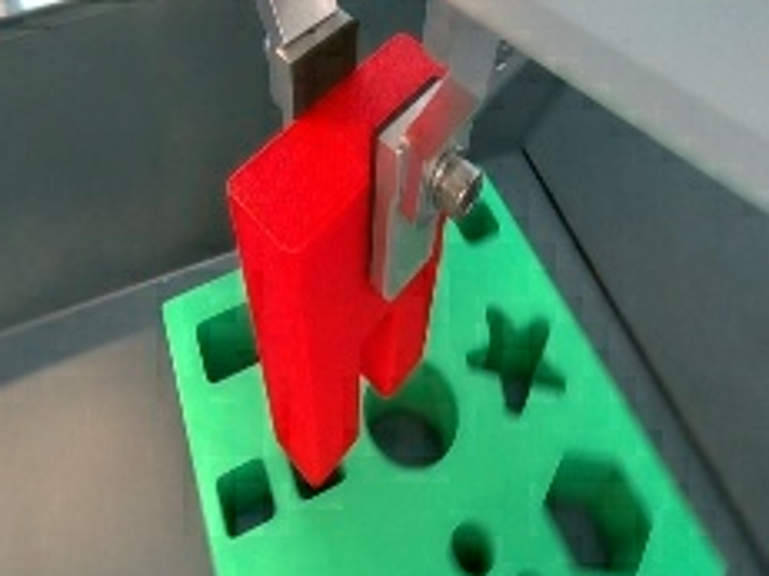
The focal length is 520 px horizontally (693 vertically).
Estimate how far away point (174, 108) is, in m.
0.339
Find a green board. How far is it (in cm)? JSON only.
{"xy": [497, 527], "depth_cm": 26.1}
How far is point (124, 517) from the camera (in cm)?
31.6
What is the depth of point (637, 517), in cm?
27.0
